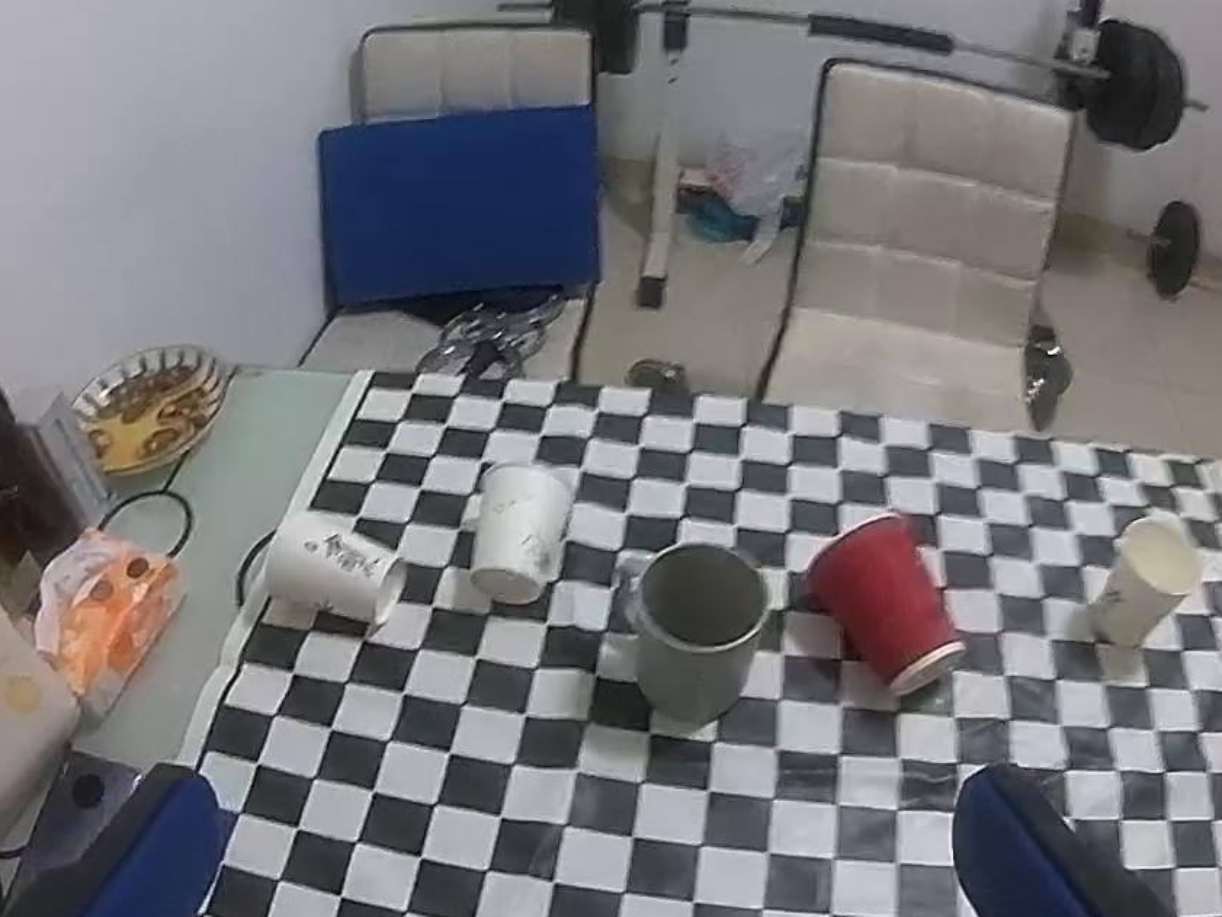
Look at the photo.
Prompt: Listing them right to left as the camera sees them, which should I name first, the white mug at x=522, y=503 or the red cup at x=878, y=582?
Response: the red cup

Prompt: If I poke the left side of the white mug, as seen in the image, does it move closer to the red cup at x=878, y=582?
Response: yes

